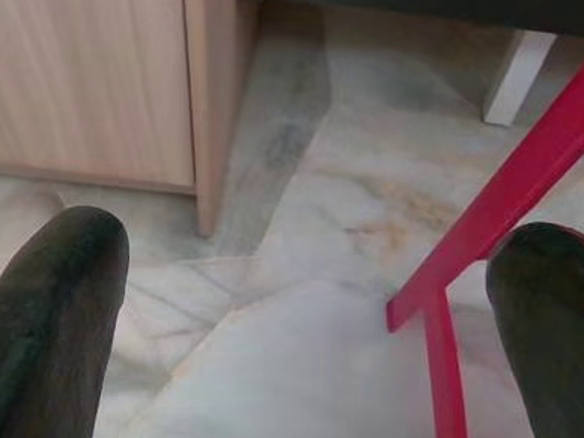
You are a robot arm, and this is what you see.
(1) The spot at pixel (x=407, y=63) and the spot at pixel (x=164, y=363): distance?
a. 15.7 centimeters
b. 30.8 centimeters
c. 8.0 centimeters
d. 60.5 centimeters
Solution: d. 60.5 centimeters
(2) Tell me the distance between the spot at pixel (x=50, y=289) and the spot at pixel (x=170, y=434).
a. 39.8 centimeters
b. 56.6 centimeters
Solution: b. 56.6 centimeters
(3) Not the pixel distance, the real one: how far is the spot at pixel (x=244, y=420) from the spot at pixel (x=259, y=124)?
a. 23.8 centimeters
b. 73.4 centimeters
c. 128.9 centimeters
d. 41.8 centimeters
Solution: d. 41.8 centimeters
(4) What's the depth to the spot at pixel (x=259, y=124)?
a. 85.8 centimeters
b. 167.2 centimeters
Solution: a. 85.8 centimeters
